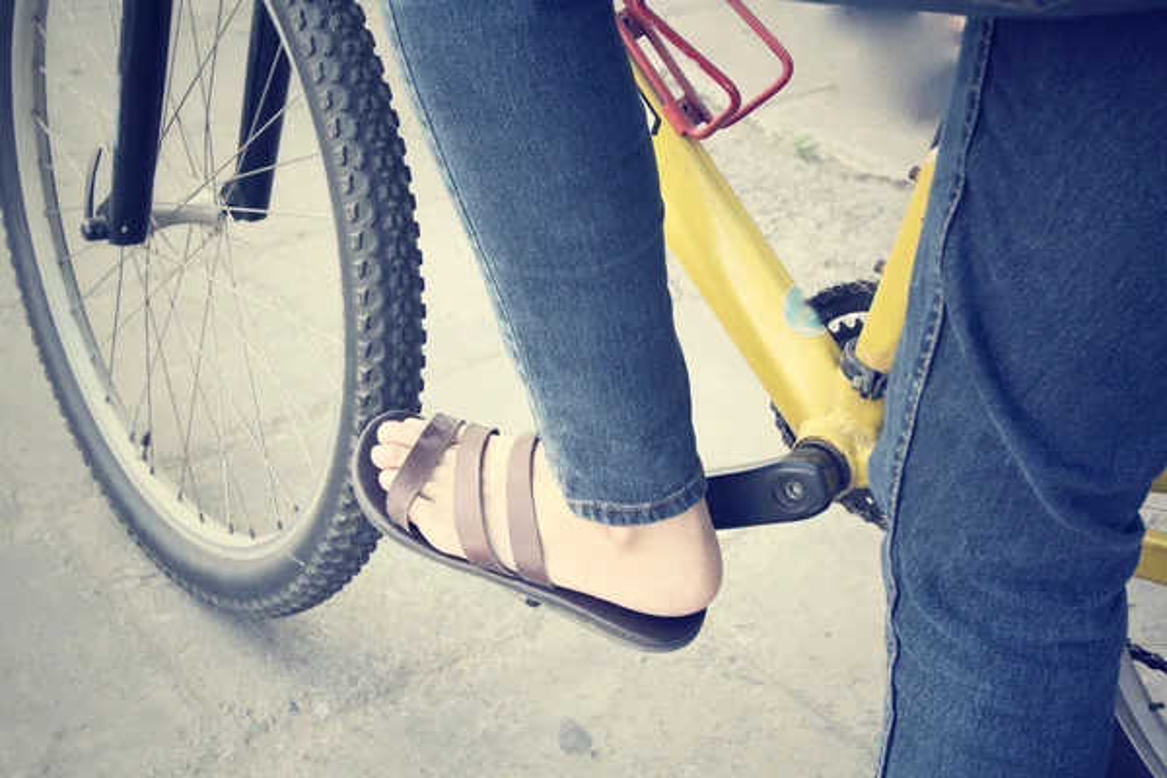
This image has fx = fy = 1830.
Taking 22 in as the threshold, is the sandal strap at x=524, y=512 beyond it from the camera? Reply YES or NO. YES
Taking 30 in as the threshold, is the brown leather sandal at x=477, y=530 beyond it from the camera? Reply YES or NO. YES
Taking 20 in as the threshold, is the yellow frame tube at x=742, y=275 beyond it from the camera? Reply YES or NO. YES
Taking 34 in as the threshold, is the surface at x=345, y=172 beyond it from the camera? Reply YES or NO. YES
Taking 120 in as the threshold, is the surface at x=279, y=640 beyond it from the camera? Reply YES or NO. NO
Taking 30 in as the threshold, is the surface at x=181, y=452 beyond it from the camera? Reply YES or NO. YES
